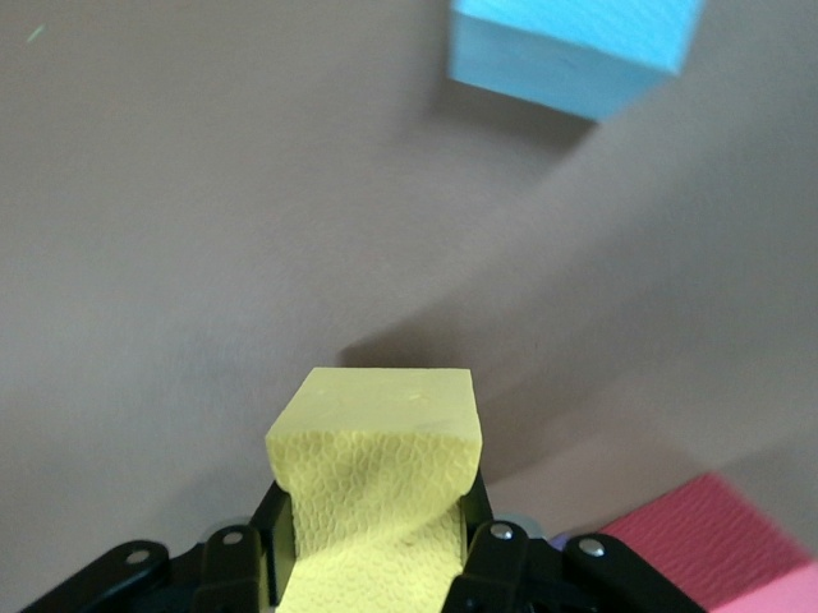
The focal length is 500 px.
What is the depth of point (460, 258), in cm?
19.7
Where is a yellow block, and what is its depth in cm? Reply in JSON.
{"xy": [373, 447], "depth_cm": 13.1}
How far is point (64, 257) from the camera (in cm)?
20.7
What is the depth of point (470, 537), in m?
0.122
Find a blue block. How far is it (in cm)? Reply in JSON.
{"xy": [580, 58], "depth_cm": 13.4}
